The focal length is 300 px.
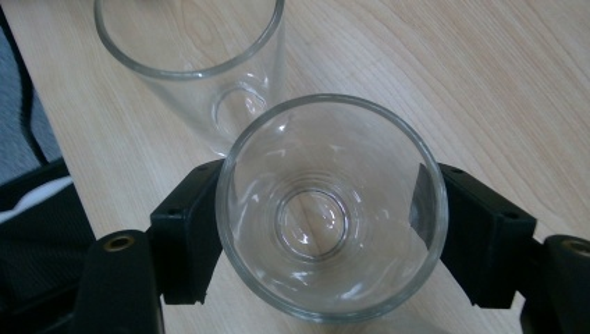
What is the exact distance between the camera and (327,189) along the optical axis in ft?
0.58

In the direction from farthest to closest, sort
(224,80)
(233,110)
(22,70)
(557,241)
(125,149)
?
(22,70), (125,149), (233,110), (224,80), (557,241)

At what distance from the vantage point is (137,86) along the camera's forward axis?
0.21 meters

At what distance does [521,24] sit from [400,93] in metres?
0.11

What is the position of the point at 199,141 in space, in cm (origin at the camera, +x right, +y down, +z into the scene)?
(-6.3, -1.8, 20.2)

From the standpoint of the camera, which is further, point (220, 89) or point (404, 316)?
point (404, 316)

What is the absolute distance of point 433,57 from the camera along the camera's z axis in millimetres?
215

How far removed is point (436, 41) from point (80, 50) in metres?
0.26

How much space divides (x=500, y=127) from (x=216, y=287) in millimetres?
210

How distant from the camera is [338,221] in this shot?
17.9cm

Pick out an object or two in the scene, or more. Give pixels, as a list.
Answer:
- clear drinking glass (327, 292)

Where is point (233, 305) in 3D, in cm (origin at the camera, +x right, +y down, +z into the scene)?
(-3.6, 8.1, 17.7)

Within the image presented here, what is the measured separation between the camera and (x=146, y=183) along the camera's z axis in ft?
0.64

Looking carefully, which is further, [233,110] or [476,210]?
[233,110]

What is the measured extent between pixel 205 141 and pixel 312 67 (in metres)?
0.09

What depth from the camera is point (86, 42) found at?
0.22 metres

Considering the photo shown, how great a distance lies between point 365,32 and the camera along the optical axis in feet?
0.72

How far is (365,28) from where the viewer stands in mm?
222
